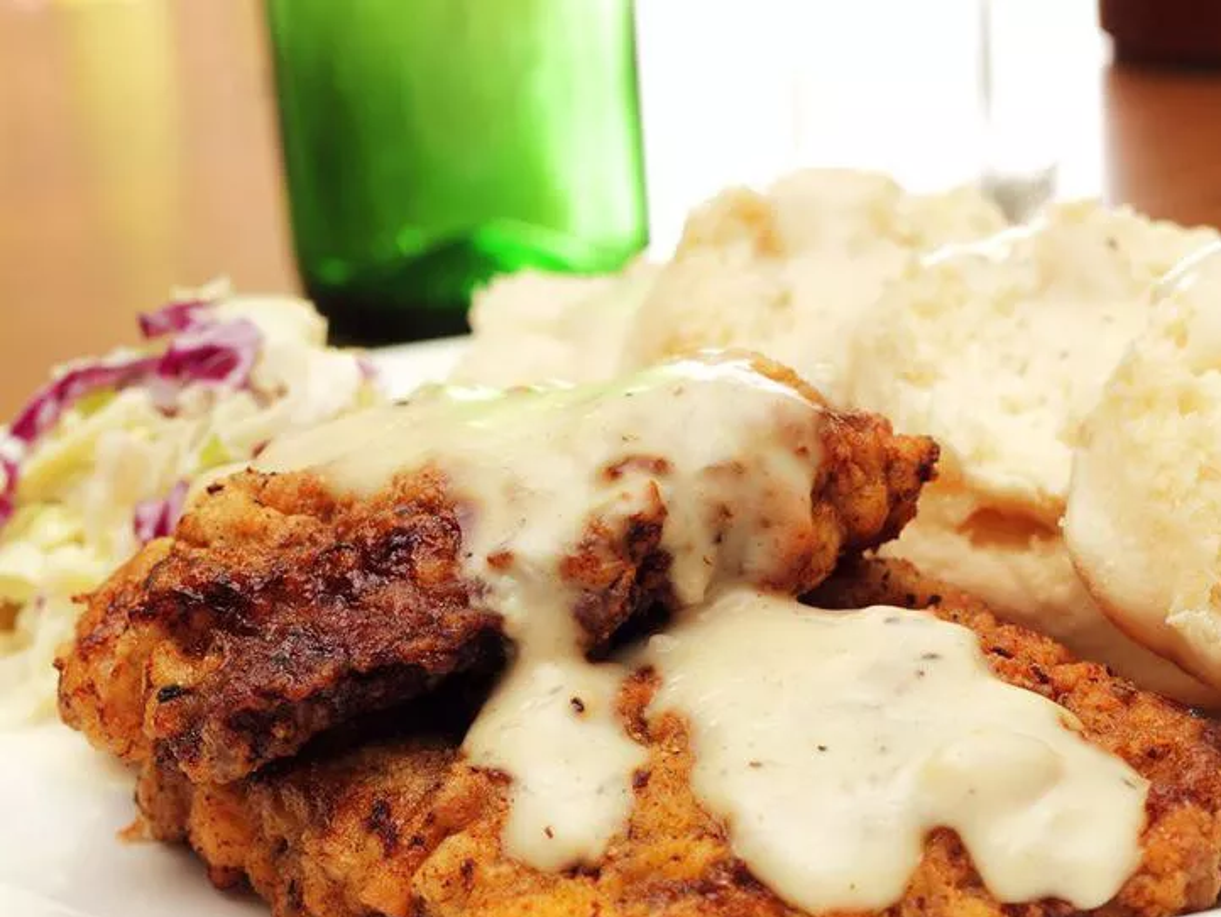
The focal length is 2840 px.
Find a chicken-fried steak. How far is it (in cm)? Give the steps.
Pixel: (418, 579)
Opposite edges: (66, 680), (932, 444)
Size in the image = sqrt((932 - 66)^2 + (680 - 444)^2) = 898 px
Actual size ≈ 12.2 cm
Depth = focal length * actual size / size in the image = 2840 * 12.2 / 898 = 38.6 cm
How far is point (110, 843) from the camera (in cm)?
41.4
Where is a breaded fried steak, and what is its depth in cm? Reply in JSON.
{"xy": [699, 850], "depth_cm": 35.6}
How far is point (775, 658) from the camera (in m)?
0.376
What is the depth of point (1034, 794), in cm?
35.2
